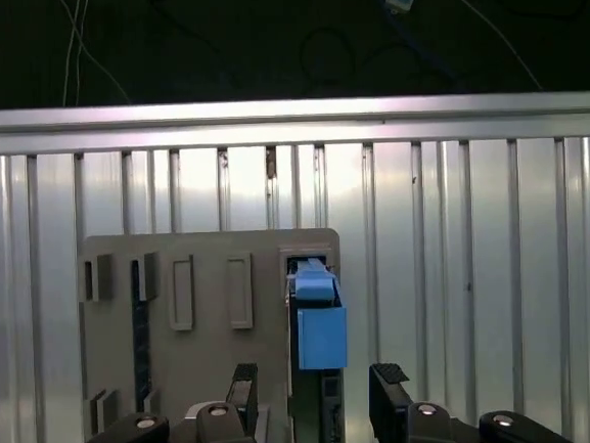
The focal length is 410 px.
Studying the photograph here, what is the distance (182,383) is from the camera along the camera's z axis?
32.3 cm

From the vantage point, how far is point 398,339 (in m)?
0.33

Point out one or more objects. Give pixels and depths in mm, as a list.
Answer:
- disk [318, 317]: 174 mm

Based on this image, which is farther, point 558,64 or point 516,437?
point 558,64

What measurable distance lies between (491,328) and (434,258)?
75 mm

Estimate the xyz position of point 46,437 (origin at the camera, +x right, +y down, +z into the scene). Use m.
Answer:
(-0.208, 0.181, 0.332)

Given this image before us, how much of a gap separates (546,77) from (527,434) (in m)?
1.33

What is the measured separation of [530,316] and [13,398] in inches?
17.10

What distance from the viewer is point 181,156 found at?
0.33 m

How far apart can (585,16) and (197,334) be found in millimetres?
1408

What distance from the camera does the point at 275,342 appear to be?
323mm

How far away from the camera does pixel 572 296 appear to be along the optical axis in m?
0.33

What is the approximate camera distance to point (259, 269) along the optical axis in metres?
0.32

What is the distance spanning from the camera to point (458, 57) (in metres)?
1.15

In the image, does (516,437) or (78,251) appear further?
(78,251)

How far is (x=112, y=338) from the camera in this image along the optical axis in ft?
1.06

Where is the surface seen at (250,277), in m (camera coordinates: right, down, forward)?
(-0.035, 0.044, 0.315)
